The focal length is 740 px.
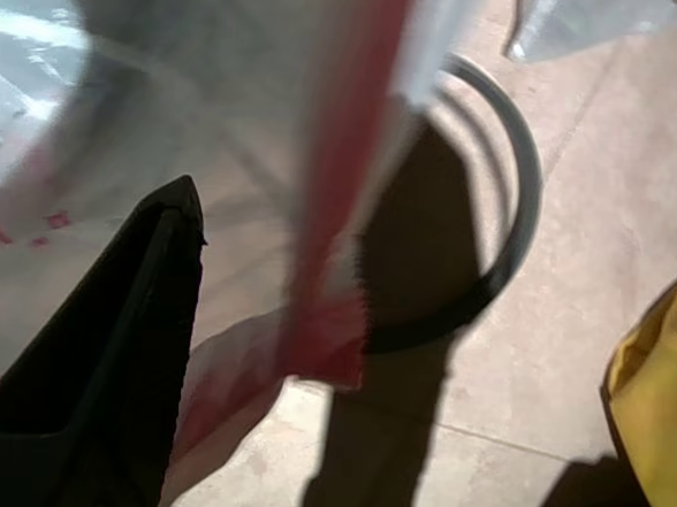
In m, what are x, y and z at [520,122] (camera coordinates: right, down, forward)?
(0.147, -0.105, 0.581)

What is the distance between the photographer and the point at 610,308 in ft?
2.155

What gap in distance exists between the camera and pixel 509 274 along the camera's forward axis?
2.063ft

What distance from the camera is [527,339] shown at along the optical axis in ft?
2.154

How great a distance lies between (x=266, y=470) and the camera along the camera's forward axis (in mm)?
675

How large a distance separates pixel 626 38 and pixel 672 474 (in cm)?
36.3

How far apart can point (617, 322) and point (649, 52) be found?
245 millimetres

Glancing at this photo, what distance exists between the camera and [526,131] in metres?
0.585

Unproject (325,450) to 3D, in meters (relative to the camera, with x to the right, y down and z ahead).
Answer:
(-0.010, 0.175, 0.675)

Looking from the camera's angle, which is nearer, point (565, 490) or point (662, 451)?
point (662, 451)

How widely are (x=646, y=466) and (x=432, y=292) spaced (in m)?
0.243

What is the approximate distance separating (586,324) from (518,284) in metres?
0.083

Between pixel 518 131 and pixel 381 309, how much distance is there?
0.186 m

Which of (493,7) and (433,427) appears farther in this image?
(433,427)

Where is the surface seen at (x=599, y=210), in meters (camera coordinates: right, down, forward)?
(0.226, -0.037, 0.621)

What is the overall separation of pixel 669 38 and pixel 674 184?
0.420 feet

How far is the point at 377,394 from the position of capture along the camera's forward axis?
65.7 cm

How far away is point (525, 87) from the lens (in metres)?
0.571

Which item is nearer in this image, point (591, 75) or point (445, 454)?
point (591, 75)

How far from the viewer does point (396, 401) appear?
26.11 inches

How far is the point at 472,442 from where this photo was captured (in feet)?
2.264
